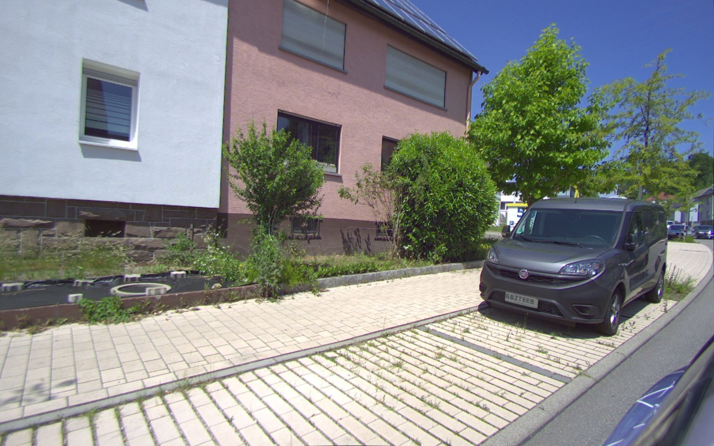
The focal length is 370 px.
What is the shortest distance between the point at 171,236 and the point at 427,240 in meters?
5.74

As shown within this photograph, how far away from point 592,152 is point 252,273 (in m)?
10.5

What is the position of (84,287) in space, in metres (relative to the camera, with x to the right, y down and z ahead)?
(-4.08, 1.01, 5.62)

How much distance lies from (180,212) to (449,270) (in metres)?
6.12

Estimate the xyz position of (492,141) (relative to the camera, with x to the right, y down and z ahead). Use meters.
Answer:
(4.77, -2.54, 12.52)

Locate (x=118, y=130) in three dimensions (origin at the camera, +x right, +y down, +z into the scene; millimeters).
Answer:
(-4531, -1644, 7156)

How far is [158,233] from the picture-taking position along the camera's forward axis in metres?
7.39

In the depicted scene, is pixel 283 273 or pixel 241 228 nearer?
pixel 283 273

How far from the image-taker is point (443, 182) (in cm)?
891

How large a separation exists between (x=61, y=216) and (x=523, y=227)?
26.2 ft

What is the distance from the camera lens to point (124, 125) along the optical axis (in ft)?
23.7

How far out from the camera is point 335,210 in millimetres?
10163

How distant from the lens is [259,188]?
638cm

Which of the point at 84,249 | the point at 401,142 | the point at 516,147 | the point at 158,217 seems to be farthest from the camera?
the point at 516,147

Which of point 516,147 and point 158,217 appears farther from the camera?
point 516,147

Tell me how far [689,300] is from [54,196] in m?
11.7

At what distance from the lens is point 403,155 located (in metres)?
9.34

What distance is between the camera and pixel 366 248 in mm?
10737

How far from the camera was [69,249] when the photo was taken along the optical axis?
6.42 m

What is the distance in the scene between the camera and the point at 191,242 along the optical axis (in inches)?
302

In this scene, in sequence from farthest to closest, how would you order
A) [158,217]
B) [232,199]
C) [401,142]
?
[401,142] → [232,199] → [158,217]

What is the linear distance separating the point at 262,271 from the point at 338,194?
490cm

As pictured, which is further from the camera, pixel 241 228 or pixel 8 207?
pixel 241 228
